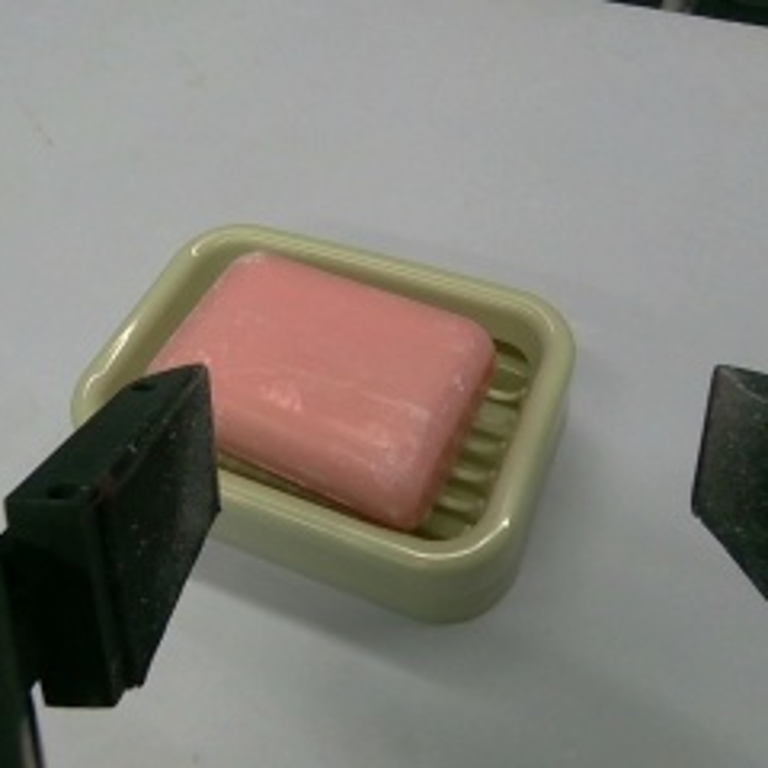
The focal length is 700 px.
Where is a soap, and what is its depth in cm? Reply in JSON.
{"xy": [350, 369], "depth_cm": 16.7}
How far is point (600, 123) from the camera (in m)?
0.283
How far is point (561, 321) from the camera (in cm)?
18.6
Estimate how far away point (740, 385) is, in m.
0.092
